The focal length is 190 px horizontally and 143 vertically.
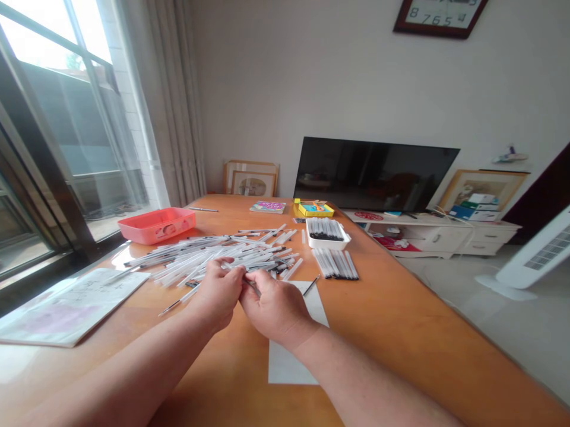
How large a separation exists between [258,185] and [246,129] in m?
0.616

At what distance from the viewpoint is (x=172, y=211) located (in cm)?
70.1

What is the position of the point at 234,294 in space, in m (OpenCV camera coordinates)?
(-0.071, 0.150, 0.254)

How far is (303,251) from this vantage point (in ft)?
1.933

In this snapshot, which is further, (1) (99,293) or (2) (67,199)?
(2) (67,199)

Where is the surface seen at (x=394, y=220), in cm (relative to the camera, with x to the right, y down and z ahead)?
(104.2, 8.8, 187.2)

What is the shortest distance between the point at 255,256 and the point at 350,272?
0.249 meters

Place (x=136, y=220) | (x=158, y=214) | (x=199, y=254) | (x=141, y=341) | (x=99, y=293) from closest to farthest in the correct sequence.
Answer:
(x=141, y=341)
(x=99, y=293)
(x=199, y=254)
(x=136, y=220)
(x=158, y=214)

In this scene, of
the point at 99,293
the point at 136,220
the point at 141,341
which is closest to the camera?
the point at 141,341

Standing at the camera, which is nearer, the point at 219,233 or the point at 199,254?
the point at 199,254

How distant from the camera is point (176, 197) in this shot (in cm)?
118.0

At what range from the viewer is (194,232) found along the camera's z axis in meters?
0.684

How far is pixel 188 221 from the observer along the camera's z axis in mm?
630

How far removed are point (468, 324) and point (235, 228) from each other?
669 mm

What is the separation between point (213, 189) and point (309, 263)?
1.604 metres

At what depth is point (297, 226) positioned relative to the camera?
2.532 ft

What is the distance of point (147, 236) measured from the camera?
512 millimetres

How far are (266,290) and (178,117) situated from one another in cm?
125.7

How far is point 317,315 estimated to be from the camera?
1.126ft

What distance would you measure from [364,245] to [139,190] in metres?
1.562

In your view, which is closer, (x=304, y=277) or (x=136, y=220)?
(x=304, y=277)

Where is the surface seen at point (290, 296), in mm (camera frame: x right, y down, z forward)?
(7, 149, 251)

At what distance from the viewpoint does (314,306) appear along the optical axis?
364mm
